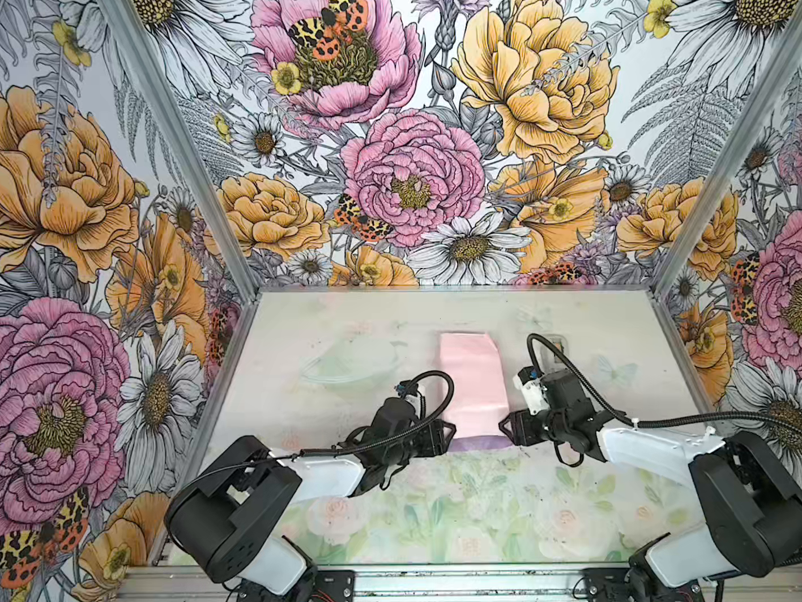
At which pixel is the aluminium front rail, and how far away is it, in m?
(427, 598), 0.765 m
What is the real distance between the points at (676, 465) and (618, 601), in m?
0.37
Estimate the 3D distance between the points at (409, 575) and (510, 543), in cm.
19.5
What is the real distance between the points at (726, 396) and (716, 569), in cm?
59.6
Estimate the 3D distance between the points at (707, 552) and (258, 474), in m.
0.56
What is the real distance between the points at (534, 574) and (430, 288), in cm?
79.2
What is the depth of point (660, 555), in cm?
62.7
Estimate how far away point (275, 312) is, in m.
1.21
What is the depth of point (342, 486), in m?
0.62
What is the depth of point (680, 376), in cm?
107.2
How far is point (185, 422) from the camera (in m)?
0.96
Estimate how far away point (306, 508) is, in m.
0.85
